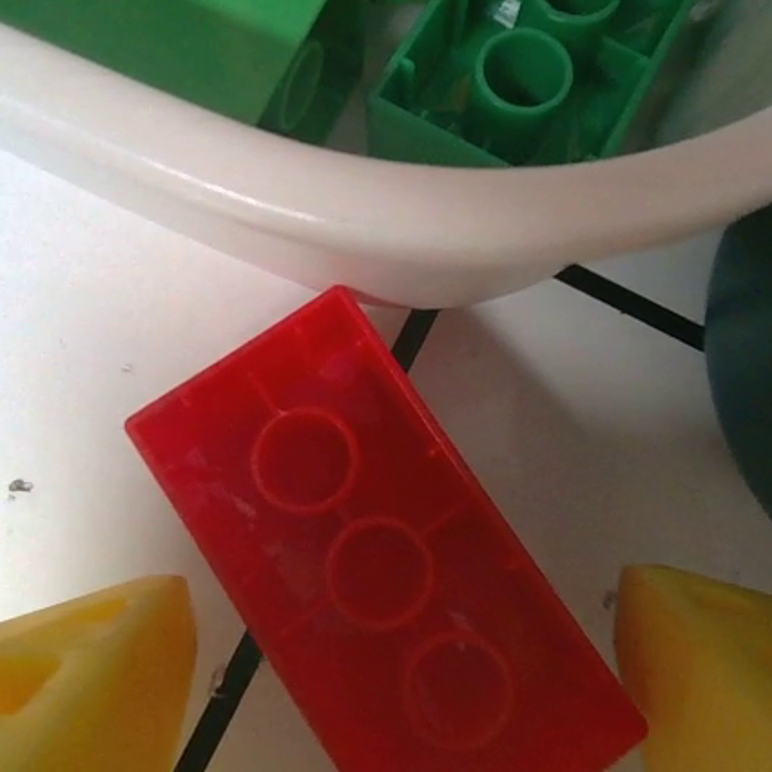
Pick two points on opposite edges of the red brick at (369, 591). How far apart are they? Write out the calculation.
Actual size ~ 3.1 cm
Edge pixels: (270, 659), (495, 507)
Size in pixels = sqrt((495 - 270)**2 + (659 - 507)**2) = 272 px
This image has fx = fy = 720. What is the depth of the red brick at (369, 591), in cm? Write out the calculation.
Distance from the camera = focal length * actual size / size in pixels = 720 * 3.1 / 272 = 8.2 cm
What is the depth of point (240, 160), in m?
0.048
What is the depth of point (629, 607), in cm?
8.7
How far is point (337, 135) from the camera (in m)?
0.115
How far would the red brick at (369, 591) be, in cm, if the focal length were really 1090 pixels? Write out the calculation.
Distance from the camera = focal length * actual size / size in pixels = 1090 * 3.1 / 272 = 12.4 cm
